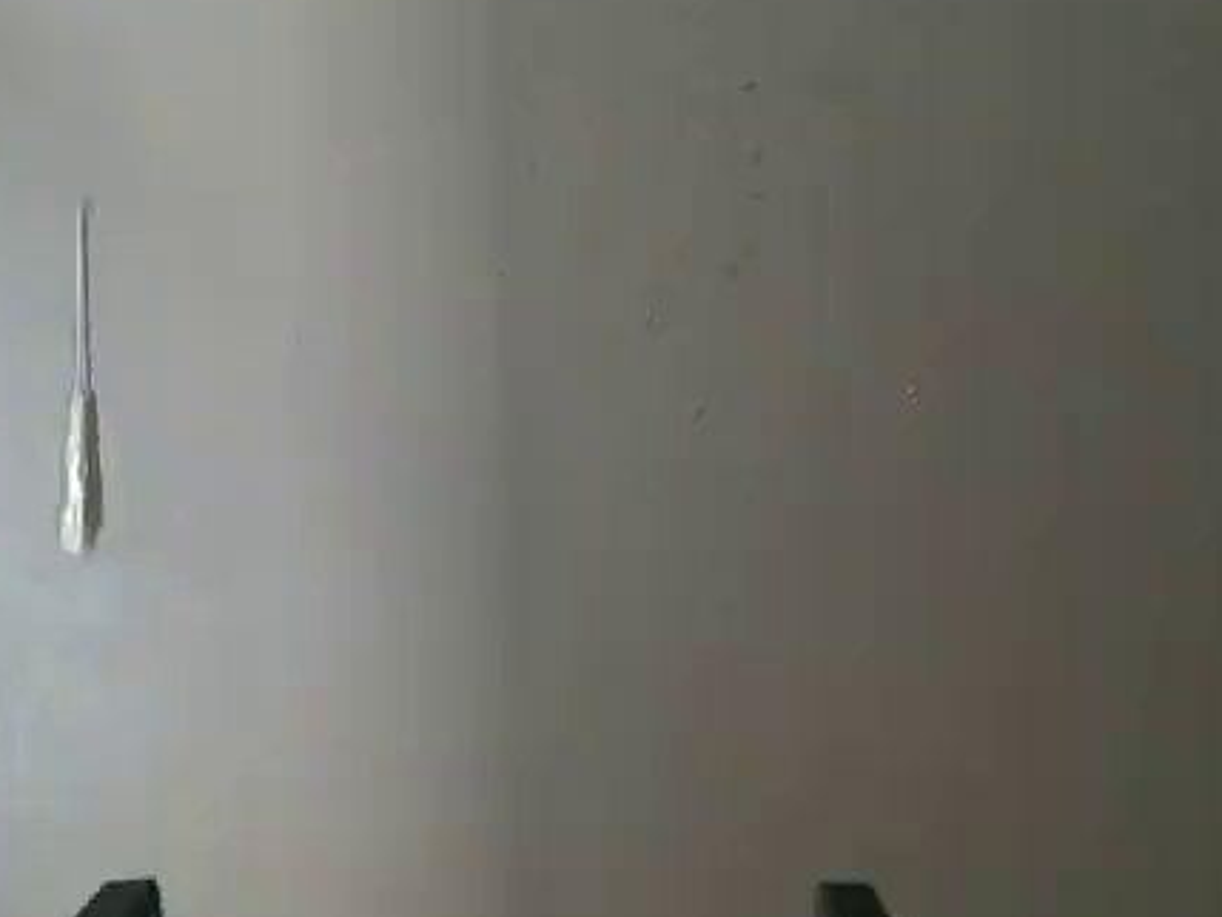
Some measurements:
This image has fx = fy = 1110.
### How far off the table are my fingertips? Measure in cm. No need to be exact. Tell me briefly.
The drop is 46 centimetres.

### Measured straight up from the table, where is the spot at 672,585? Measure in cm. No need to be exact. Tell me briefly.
Its height is 0 centimetres.

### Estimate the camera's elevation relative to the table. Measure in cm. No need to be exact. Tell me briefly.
The camera is at 60 centimetres.

